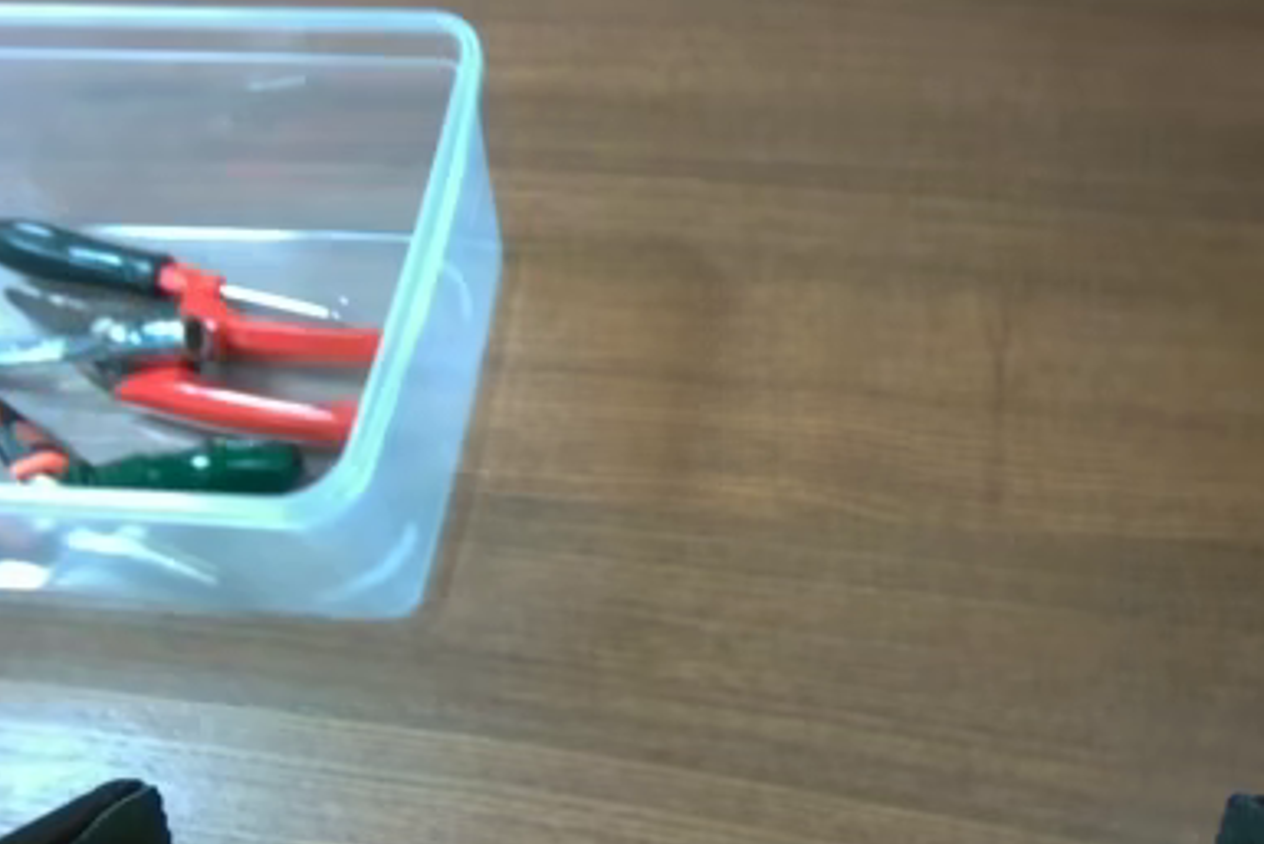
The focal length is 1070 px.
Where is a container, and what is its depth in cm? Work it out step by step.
Location: (251, 139)
Edges: (67, 594), (77, 6)
Size in the image = sqrt((77 - 67)**2 + (594 - 6)**2) = 588 px
True size ~ 19.7 cm
Depth = focal length * true size / size in the image = 1070 * 19.7 / 588 = 35.8 cm
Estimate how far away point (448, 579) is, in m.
0.352
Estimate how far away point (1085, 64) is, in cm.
46.4
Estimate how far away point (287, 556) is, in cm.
29.3
